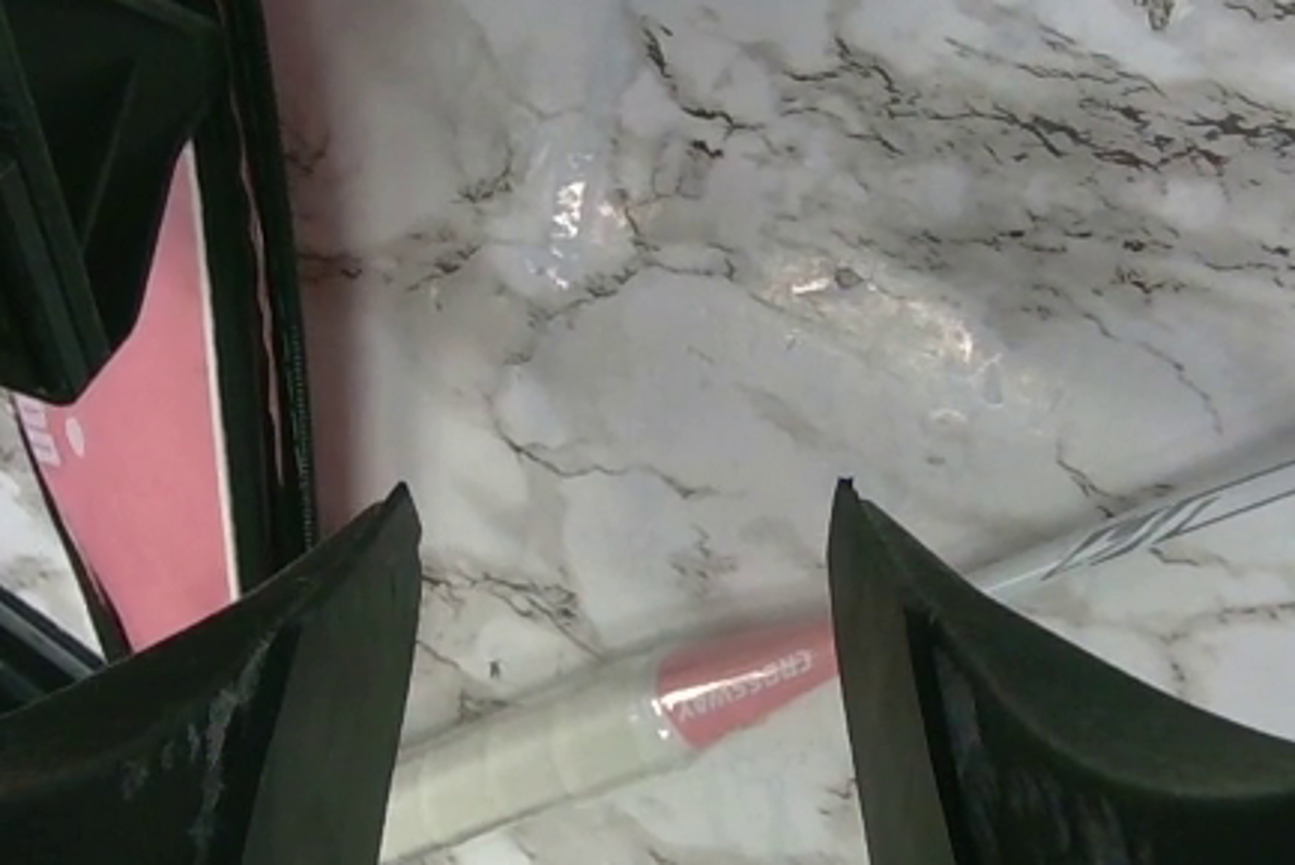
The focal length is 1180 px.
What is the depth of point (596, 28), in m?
0.233
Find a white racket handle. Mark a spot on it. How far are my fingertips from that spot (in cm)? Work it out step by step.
Where the fingertips would meet: at (620, 527), depth ≈ 14.9 cm
White racket handle: at (590, 737), depth ≈ 25.4 cm
Ahead = object depth − fingertip depth = 25.4 − 14.9 = 10.5 cm
Right of the fingertips ≈ -1.1 cm
Down from the fingertips ≈ 6.0 cm
Straight-line distance = √(ahead² + right² + down²) = √(10.5² + (-1.1)² + 6.0²) = 12.1 cm
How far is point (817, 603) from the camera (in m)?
0.242
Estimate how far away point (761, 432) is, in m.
0.239
